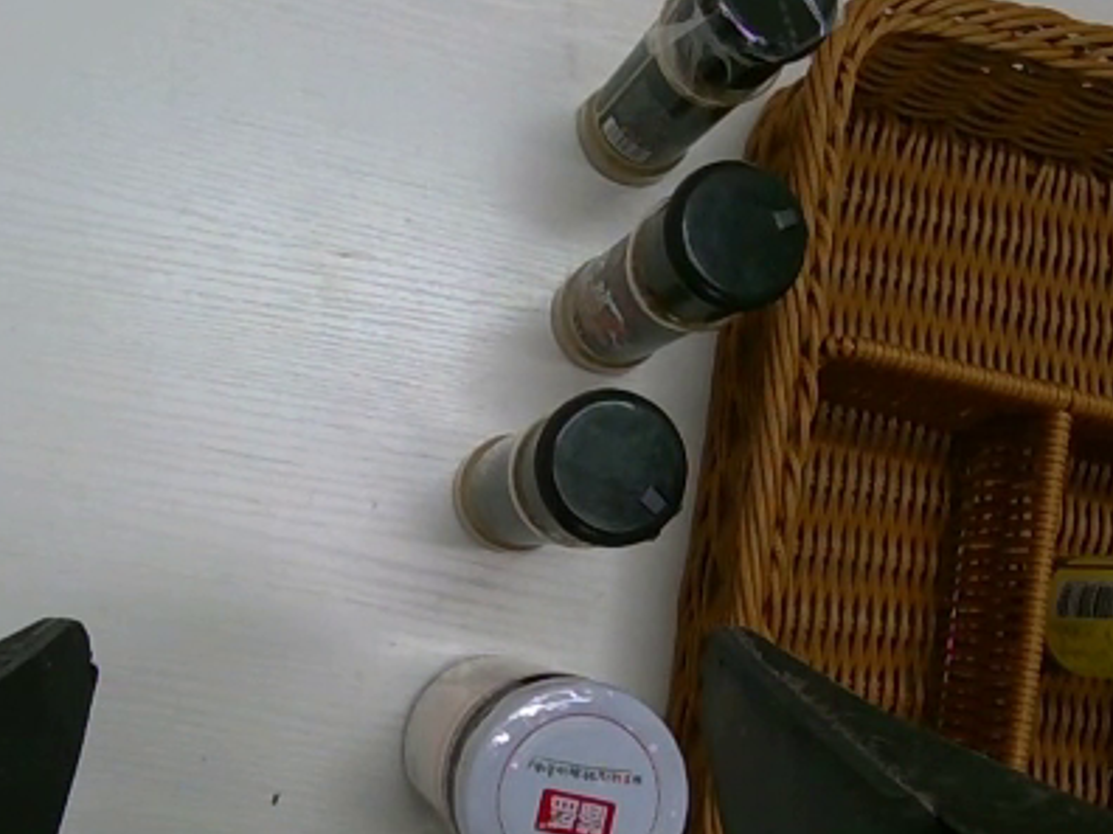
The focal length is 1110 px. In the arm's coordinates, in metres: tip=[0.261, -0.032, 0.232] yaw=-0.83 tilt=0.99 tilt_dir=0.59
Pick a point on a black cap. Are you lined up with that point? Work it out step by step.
Black cap: at (608, 464)
Where the gripper would land if lowered straight down: (264, 631)
Offset right in the picture: about 0.077 m
Offset up in the picture: about 0.043 m
Picture right, in the arm's axes = (cos(yaw), sin(yaw)) = (cos(-0.83), sin(-0.83)) = (0.675, -0.738)
Picture up, in the arm's axes = (-sin(yaw), cos(yaw)) = (0.738, 0.675)
Move = offset right * picture right + offset up * picture up = 0.077 * (0.675, -0.738) + 0.043 * (0.738, 0.675) = (0.084, -0.028) m
Target = tip + move = (0.261, -0.032) + (0.084, -0.028) = (0.345, -0.060) m
Length of the move = sqrt(0.084^2 + (-0.028)^2) = 0.089 m
Lined up (within 0.02 m)? 0.089 >= 0.02, so no
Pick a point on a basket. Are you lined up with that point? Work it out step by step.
Basket: at (1058, 338)
Where the gripper would land if lowered straight down: (264, 631)
Offset right in the picture: about 0.299 m
Offset up in the picture: about 0.112 m
Picture right, in the arm's axes = (cos(yaw), sin(yaw)) = (cos(-0.83), sin(-0.83)) = (0.675, -0.738)
Picture up, in the arm's axes = (-sin(yaw), cos(yaw)) = (0.738, 0.675)
Move = offset right * picture right + offset up * picture up = 0.299 * (0.675, -0.738) + 0.112 * (0.738, 0.675) = (0.284, -0.145) m
Target = tip + move = (0.261, -0.032) + (0.284, -0.145) = (0.545, -0.177) m
Length of the move = sqrt(0.284^2 + (-0.145)^2) = 0.319 m
Lined up (within 0.02 m)? 0.319 >= 0.02, so no
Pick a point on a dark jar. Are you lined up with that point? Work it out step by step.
Dark jar: at (751, 9)
Where the gripper would land if lowered straight down: (264, 631)
Offset right in the picture: about 0.117 m
Offset up in the picture: about 0.165 m
Picture right, in the arm's axes = (cos(yaw), sin(yaw)) = (cos(-0.83), sin(-0.83)) = (0.675, -0.738)
Picture up, in the arm's axes = (-sin(yaw), cos(yaw)) = (0.738, 0.675)
Move = offset right * picture right + offset up * picture up = 0.117 * (0.675, -0.738) + 0.165 * (0.738, 0.675) = (0.201, 0.025) m
Target = tip + move = (0.261, -0.032) + (0.201, 0.025) = (0.462, -0.007) m
Length of the move = sqrt(0.201^2 + 0.025^2) = 0.203 m
Lined up (within 0.02 m)? 0.203 >= 0.02, so no
